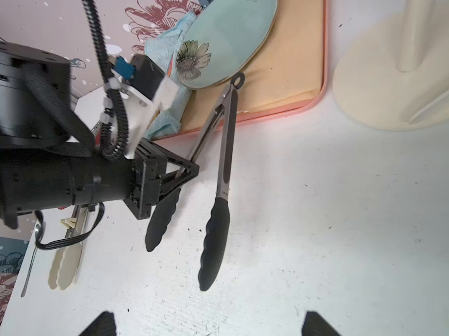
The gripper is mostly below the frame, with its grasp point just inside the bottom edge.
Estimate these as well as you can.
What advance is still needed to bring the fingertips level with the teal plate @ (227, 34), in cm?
About 41.1 cm
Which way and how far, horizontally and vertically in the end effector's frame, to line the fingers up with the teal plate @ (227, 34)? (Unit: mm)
32 mm right / 140 mm up
